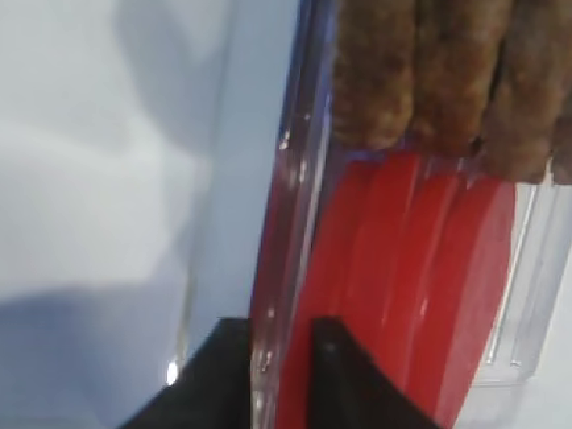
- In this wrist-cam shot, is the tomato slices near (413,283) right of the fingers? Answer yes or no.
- Yes.
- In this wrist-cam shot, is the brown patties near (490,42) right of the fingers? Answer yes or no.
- Yes.
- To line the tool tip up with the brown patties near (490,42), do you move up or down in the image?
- It's up.
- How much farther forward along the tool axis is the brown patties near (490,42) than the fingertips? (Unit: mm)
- I'd say 14 millimeters.
